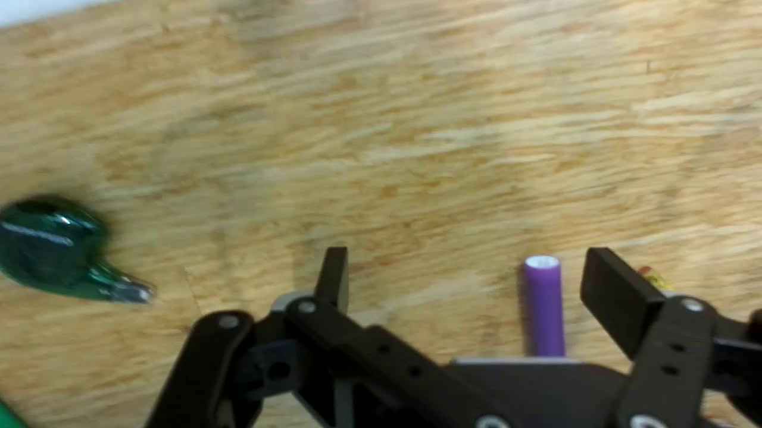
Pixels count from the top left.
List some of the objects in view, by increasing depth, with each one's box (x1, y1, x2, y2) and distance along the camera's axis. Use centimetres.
purple marker: [524, 255, 566, 357]; 22.7 cm
green object: [0, 196, 154, 303]; 22.7 cm

